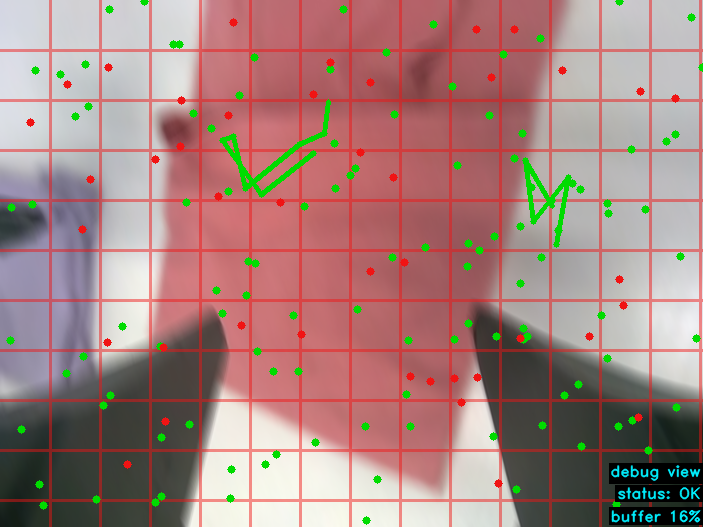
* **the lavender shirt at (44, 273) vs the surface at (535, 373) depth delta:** 12.8 inches
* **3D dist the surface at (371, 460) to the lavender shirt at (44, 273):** 14.5 inches
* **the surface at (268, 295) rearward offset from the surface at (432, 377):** 2.1 inches
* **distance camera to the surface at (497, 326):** 4.9 inches
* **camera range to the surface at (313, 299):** 12.0 inches
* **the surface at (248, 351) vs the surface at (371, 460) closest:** the surface at (371, 460)
